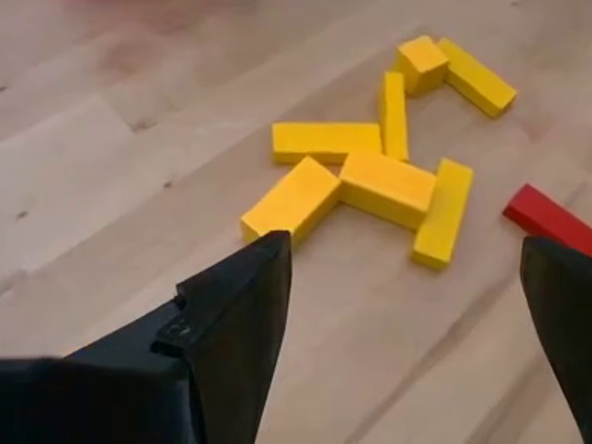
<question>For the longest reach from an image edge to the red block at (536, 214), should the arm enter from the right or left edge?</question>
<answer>Left.</answer>
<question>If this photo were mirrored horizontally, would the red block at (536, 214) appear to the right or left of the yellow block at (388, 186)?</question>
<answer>Left.</answer>
